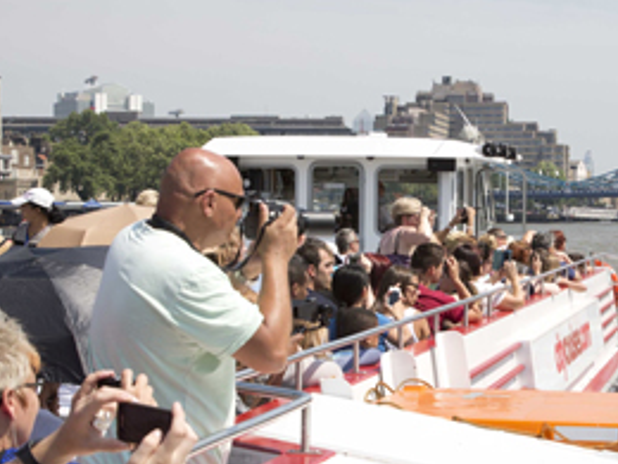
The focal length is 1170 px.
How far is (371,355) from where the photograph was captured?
18.6 feet

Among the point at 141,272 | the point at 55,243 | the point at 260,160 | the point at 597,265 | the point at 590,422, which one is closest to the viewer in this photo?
the point at 141,272

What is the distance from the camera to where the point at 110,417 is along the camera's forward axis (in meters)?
2.36

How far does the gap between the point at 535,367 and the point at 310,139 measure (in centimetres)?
362

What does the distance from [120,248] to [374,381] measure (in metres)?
2.51

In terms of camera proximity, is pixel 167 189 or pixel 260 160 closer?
pixel 167 189

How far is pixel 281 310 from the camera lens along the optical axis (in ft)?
9.82

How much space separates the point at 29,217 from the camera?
321 inches

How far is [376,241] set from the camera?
10.4m

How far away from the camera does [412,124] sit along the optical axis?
200 ft

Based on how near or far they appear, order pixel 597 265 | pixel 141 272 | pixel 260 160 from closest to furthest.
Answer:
pixel 141 272, pixel 260 160, pixel 597 265

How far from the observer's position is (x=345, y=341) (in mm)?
4621

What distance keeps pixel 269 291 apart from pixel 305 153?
7.35 meters

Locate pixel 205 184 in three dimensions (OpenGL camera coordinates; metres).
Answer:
(-0.25, 0.12, -2.96)

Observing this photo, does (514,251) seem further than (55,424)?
Yes

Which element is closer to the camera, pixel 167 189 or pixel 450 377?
pixel 167 189

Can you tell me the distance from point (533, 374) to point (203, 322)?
5349 mm

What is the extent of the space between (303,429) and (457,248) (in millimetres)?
4962

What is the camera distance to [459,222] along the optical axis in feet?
33.9

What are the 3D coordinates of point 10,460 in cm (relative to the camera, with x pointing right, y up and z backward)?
(-59, -46, -246)

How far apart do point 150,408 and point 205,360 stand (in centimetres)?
81

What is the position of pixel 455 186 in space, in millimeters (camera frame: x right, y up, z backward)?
(1356, 420, -10837)

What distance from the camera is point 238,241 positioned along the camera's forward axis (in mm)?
5393
